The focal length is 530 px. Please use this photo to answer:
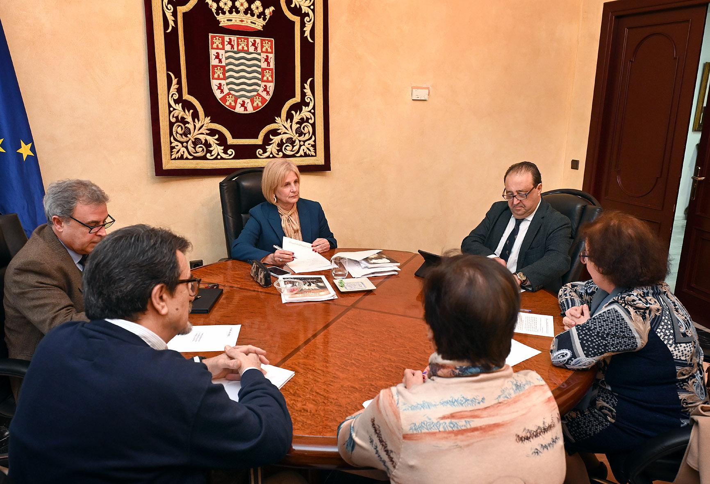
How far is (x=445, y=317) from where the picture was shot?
3.44ft

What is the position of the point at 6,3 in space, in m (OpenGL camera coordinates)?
(-1.82, 1.25, -2.75)

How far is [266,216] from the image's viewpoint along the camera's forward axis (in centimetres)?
289

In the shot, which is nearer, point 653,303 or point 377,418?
point 377,418

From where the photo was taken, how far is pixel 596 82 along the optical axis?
4312mm

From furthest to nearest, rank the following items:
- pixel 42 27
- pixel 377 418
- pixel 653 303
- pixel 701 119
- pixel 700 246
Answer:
pixel 701 119, pixel 700 246, pixel 42 27, pixel 653 303, pixel 377 418

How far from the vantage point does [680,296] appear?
3977mm

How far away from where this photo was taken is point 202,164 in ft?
11.2

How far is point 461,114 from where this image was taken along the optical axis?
4246mm

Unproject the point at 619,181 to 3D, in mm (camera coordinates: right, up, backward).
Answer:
(2159, 492, -4289)

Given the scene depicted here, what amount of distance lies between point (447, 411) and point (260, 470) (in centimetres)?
57

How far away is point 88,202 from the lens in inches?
73.0

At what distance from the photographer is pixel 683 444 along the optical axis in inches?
54.5

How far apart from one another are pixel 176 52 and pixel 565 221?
2.44m

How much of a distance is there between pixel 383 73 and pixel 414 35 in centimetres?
38

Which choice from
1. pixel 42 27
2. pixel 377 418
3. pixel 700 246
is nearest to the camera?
pixel 377 418

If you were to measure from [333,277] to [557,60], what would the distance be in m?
3.23

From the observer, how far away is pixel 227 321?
1.90 meters

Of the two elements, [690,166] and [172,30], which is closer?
[172,30]

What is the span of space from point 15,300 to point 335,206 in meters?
2.50

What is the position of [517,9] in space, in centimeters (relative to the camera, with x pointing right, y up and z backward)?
(130, 186, -420)

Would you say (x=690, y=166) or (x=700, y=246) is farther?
(x=690, y=166)

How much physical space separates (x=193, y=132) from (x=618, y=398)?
278 cm
